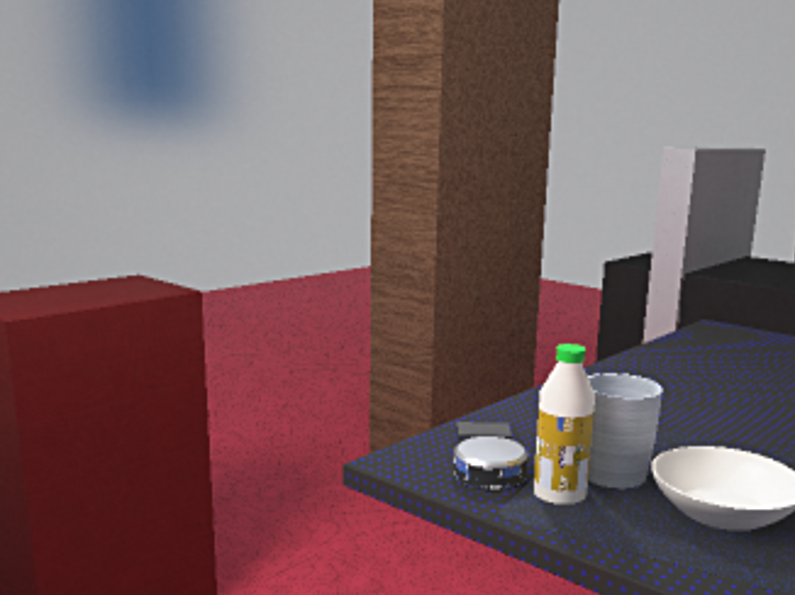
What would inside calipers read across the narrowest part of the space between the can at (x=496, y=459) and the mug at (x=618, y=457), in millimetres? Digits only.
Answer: 35
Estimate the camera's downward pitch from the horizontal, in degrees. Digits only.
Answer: 12
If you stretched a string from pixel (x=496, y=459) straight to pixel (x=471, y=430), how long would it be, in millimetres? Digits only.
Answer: 149
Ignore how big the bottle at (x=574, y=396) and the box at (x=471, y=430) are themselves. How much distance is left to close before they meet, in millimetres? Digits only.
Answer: 114
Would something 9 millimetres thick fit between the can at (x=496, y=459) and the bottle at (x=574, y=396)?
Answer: yes
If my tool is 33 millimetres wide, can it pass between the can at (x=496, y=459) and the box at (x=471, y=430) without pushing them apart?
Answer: yes
